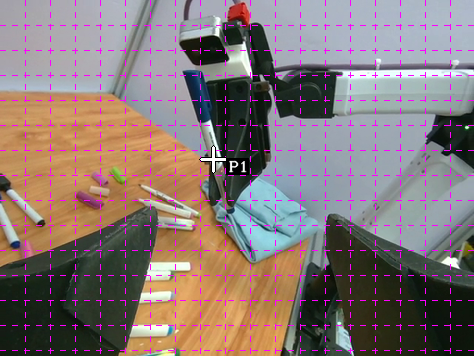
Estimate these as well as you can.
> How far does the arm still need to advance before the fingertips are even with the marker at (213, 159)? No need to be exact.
10 centimeters or so.
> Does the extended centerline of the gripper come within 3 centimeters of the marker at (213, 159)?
no
